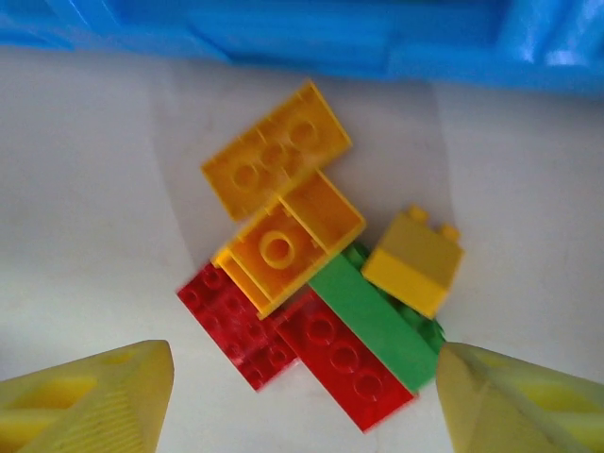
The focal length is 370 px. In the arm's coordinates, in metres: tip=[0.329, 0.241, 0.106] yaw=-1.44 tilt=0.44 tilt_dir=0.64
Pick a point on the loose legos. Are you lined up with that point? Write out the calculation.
Loose legos: pixel (310, 274)
Spot straight below the gripper: (338, 296)
Gap right in the picture: about -0.010 m
Gap up in the picture: about 0.011 m
Picture right, in the arm's axes = (cos(yaw), sin(yaw)) = (cos(-1.44), sin(-1.44)) = (0.130, -0.991)
Picture up, in the arm's axes = (-sin(yaw), cos(yaw)) = (0.991, 0.130)
Move = gap right * picture right + gap up * picture up = -0.010 * (0.130, -0.991) + 0.011 * (0.991, 0.130) = (0.010, 0.011) m
Goal = tip + move = (0.329, 0.241) + (0.010, 0.011) = (0.339, 0.252) m
Distance to move = sqrt(0.010^2 + 0.011^2) = 0.015 m
Lined up (within 0.02 m)? 0.015 < 0.02, so yes
